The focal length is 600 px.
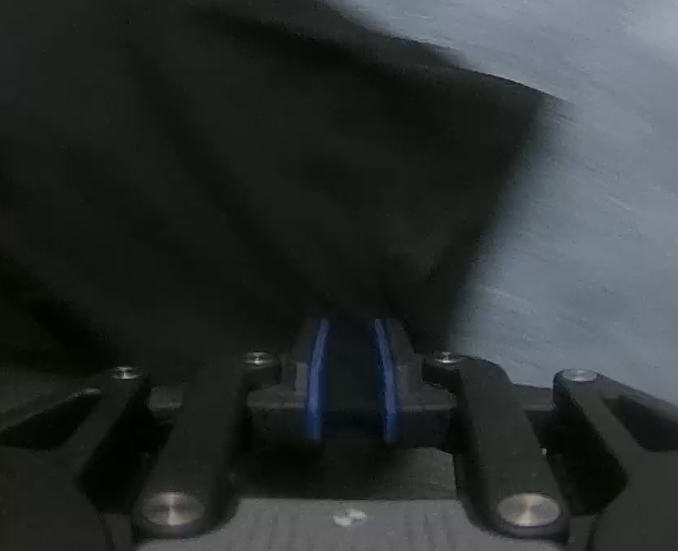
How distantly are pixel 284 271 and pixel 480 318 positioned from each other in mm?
50

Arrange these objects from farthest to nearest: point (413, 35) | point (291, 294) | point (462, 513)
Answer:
point (413, 35) → point (291, 294) → point (462, 513)

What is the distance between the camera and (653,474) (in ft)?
0.206

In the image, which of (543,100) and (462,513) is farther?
(543,100)

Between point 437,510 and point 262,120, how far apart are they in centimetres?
11.9

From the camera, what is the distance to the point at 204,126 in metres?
0.156

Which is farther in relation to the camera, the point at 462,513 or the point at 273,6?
the point at 273,6

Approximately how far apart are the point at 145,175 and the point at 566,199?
11.5 cm

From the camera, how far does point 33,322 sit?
0.151 metres

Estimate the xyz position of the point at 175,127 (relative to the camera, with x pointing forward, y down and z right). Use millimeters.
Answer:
(156, -39, -45)

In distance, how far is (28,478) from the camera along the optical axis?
6.2 centimetres

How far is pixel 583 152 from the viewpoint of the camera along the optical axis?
16.4cm

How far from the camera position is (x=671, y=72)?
0.582 feet

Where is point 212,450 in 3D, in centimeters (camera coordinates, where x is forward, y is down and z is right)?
(7.3, 2.2, -1.6)

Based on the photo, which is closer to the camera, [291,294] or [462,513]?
[462,513]

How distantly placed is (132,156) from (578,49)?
0.145 metres

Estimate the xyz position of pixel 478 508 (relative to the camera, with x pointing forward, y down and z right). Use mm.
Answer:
(64, 27, 16)

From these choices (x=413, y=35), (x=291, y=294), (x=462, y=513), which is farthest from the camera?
(x=413, y=35)

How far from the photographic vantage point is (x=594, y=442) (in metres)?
0.072

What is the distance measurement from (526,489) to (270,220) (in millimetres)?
101

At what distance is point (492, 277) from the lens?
151mm

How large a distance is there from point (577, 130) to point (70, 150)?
15.2cm

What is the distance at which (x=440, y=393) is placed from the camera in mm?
96
